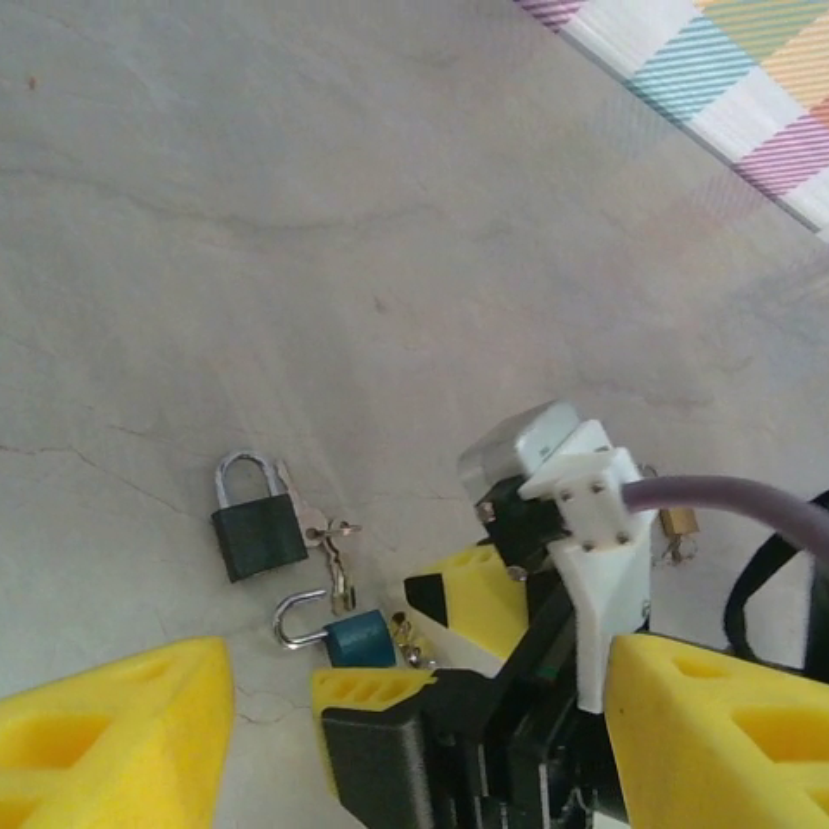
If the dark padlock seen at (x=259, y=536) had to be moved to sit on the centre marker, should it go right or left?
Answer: right
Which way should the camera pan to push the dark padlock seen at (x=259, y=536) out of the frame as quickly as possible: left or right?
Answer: right
